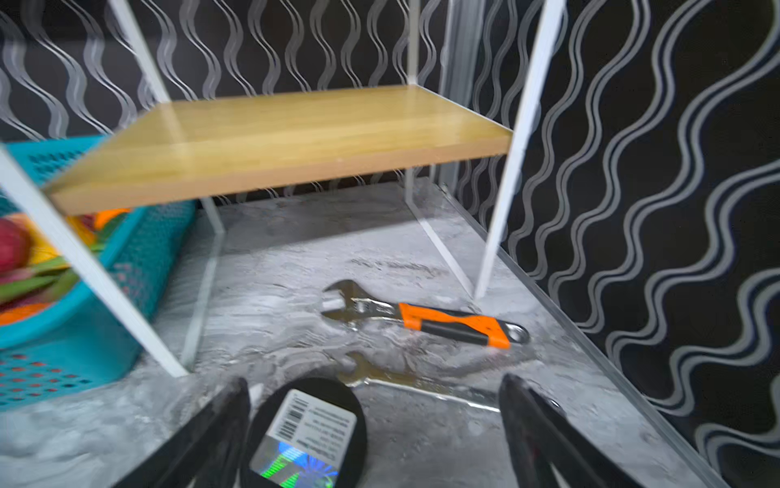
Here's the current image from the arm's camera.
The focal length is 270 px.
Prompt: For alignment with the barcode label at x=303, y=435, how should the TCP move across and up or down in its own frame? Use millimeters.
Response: 47mm left, then 104mm down

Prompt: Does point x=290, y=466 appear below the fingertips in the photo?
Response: yes

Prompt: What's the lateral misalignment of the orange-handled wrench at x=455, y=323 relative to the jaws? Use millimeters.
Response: 77mm right

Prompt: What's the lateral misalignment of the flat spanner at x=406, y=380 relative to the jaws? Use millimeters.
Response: 27mm right

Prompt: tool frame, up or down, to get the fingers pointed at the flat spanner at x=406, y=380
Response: down

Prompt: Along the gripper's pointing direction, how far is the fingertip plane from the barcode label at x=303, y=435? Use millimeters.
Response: 45mm

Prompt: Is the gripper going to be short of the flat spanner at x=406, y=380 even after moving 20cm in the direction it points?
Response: no

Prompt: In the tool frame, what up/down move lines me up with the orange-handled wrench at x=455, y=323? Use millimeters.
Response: 95mm down

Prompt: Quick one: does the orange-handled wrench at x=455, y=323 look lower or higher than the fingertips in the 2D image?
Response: higher

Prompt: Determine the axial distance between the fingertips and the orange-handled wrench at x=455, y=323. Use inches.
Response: 5.2in

